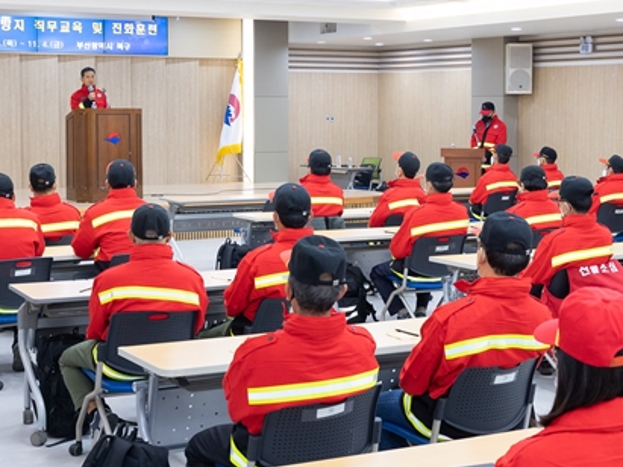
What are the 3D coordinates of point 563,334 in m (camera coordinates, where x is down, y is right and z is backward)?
(0.21, 0.53, -2.30)

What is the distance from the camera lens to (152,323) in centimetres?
496

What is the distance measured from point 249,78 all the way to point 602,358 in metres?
15.4

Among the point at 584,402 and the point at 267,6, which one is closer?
the point at 584,402

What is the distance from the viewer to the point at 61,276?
7.23m

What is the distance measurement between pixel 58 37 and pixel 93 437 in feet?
37.6

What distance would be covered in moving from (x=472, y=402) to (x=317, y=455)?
75cm

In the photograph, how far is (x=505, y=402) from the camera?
4128mm

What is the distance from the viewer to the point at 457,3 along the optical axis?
15.9m

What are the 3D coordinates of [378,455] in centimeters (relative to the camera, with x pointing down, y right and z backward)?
(63, 19, -310)

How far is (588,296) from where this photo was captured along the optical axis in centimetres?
234

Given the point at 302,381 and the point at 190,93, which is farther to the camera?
the point at 190,93

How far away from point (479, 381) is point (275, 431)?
0.91m

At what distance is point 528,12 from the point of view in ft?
49.2

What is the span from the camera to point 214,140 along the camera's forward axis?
58.0 feet

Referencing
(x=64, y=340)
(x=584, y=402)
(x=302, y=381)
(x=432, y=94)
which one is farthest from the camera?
(x=432, y=94)

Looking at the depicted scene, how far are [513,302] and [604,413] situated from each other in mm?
1727

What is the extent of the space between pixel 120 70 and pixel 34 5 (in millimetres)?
2371

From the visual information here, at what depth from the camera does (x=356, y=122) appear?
22302mm

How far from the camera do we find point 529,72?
1813cm

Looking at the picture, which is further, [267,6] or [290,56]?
[290,56]

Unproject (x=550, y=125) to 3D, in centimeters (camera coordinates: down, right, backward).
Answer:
(-182, 402, -1812)

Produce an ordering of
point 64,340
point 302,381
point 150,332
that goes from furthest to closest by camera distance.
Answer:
1. point 64,340
2. point 150,332
3. point 302,381
